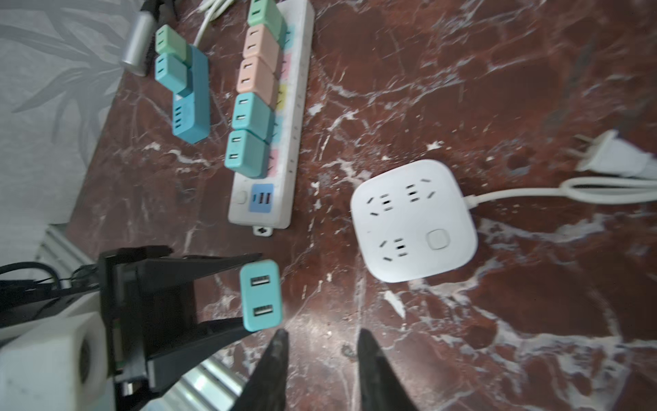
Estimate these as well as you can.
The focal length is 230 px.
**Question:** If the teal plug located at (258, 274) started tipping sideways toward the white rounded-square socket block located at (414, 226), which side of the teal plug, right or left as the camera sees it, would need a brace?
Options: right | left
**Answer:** right

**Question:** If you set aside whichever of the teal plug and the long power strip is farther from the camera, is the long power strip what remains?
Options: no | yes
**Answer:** no

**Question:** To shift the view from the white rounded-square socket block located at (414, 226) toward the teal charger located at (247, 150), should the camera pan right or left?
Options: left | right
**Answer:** left

